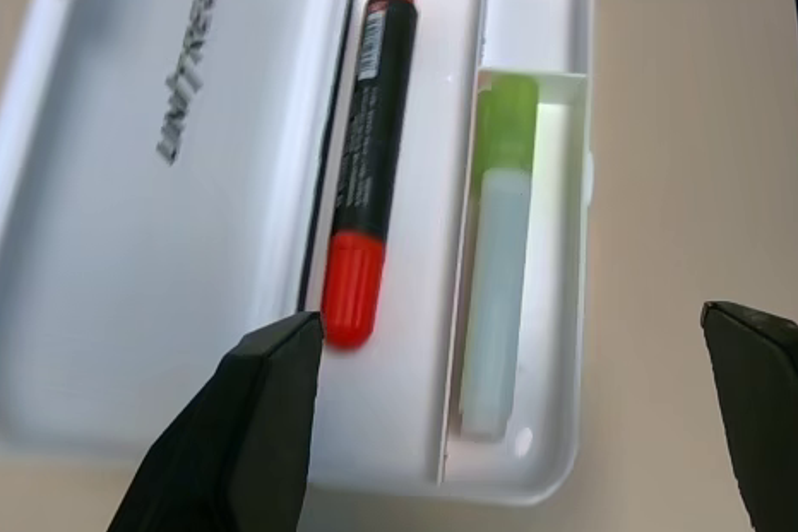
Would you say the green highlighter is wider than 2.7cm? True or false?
false
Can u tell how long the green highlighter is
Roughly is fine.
12cm
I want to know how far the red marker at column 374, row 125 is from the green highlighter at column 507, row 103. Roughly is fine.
5cm
